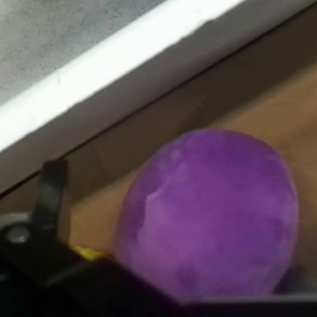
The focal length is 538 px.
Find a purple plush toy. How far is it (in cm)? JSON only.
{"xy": [213, 213], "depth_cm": 15.9}
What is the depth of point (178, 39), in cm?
14.8
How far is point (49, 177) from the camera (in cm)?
14.1
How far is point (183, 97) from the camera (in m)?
0.218
